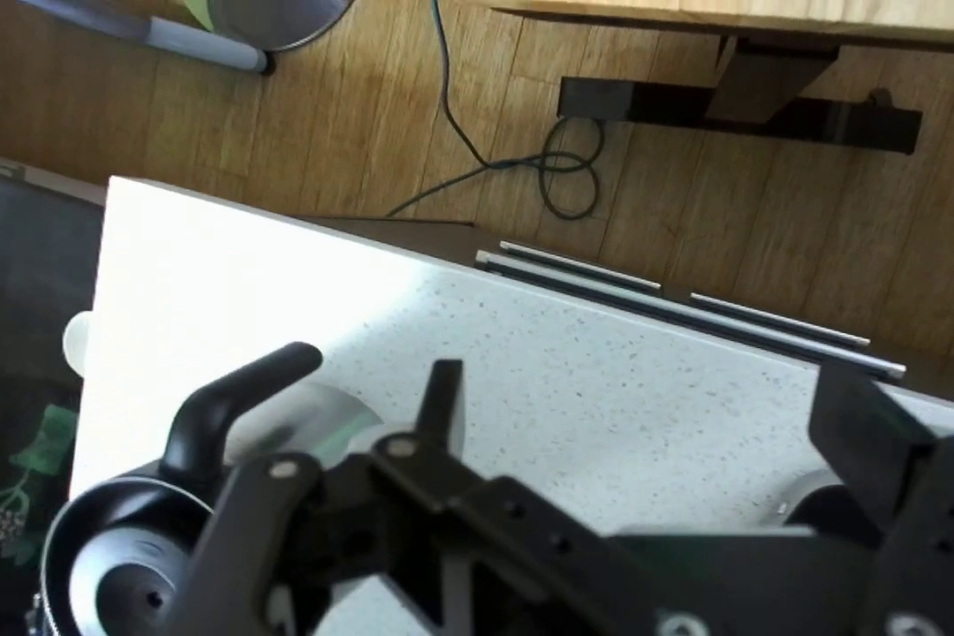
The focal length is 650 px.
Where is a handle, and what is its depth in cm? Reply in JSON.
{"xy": [237, 403], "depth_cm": 33.5}
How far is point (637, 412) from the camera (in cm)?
43.9
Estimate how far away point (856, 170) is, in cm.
121.8
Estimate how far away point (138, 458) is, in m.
0.53
